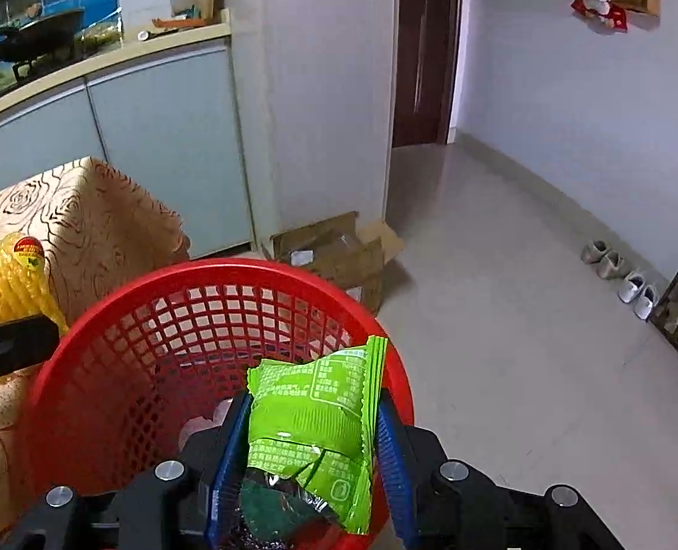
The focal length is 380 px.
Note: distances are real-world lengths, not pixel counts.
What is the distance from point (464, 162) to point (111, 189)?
1.905 m

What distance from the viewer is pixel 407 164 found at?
1.884 metres

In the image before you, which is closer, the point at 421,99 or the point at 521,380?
the point at 521,380

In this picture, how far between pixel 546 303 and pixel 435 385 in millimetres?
555

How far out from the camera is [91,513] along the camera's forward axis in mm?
56

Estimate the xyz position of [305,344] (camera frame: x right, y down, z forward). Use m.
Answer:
(-0.022, 0.046, 0.245)

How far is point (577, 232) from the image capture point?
1.505 meters

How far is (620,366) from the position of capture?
956 millimetres

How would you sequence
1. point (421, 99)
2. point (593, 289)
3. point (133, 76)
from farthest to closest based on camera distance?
1. point (421, 99)
2. point (593, 289)
3. point (133, 76)

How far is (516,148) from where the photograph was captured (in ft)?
5.823

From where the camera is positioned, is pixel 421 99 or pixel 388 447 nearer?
pixel 388 447

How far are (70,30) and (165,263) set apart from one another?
912 millimetres

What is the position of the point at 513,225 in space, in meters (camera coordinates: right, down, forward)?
(0.753, -0.224, 1.504)

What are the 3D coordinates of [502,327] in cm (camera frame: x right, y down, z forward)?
(50.7, 15.2, 107.9)

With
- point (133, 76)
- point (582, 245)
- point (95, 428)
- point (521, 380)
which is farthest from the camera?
point (582, 245)

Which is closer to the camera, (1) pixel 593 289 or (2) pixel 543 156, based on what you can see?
(1) pixel 593 289

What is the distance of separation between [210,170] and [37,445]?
1004 millimetres

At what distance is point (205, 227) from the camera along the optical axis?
3.750 feet

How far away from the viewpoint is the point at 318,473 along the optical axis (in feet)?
0.281

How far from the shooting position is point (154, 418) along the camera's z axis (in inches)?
9.77

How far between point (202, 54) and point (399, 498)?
1027 mm

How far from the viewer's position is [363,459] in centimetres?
9.5

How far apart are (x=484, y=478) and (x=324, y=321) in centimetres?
16.2
